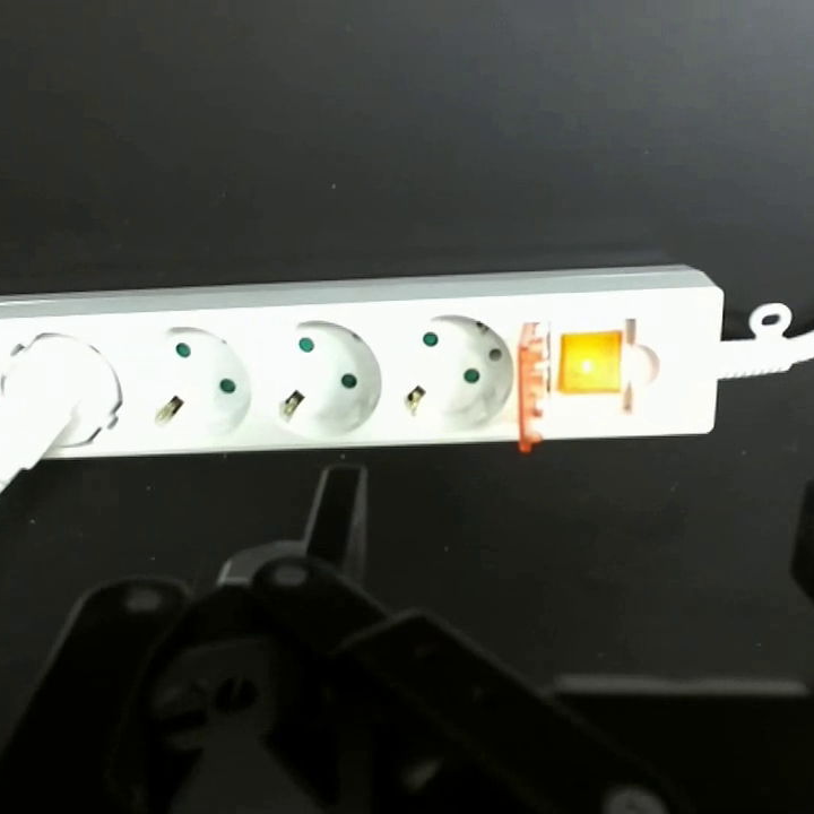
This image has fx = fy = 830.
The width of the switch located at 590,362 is 2.0 centimeters.
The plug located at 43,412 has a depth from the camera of 27.8 centimeters.
